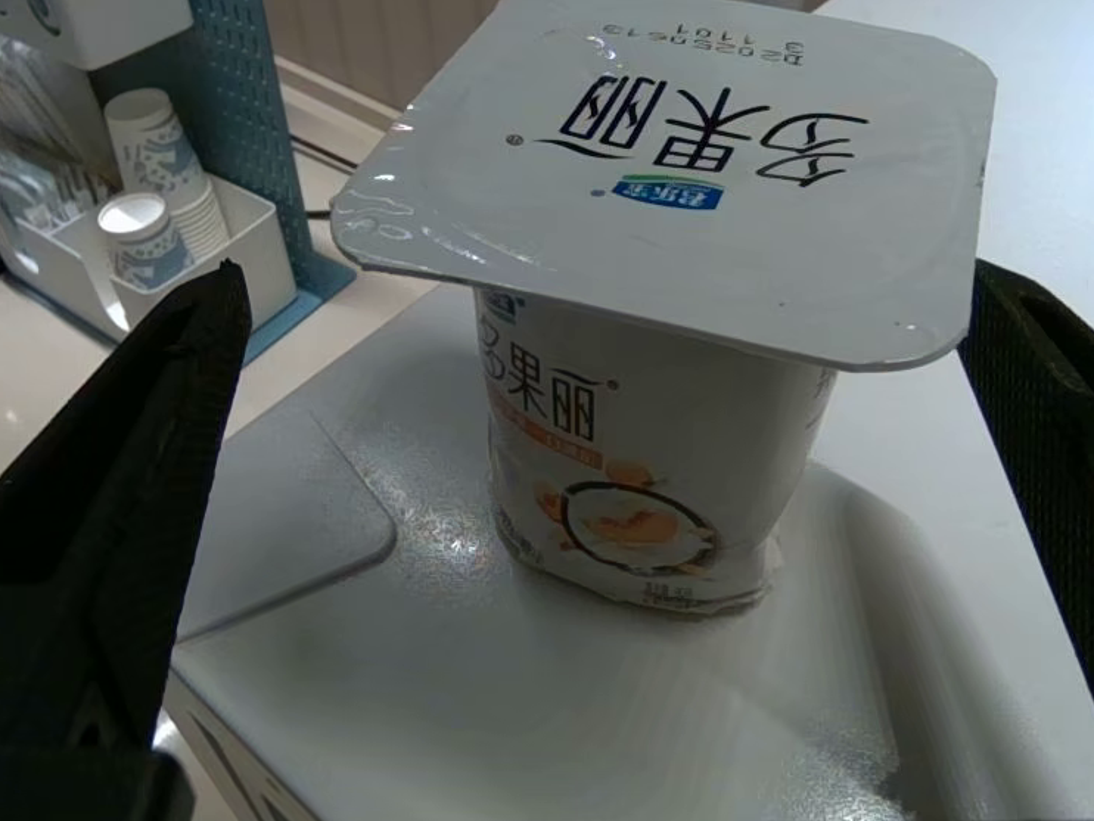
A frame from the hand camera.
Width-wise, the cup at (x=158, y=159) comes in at 0.062 m.
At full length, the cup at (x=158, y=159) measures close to 0.102 m.
